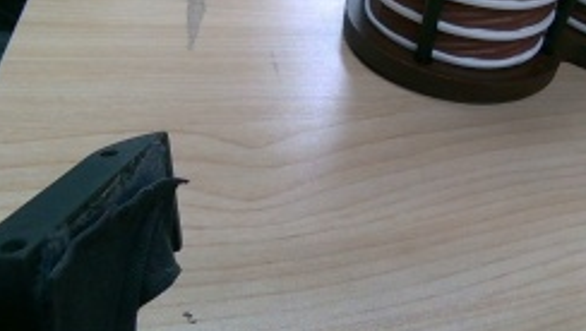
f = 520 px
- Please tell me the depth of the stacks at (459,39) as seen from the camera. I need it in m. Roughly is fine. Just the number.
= 0.21
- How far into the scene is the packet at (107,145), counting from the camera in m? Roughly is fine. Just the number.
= no packet in this image
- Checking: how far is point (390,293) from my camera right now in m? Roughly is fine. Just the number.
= 0.15
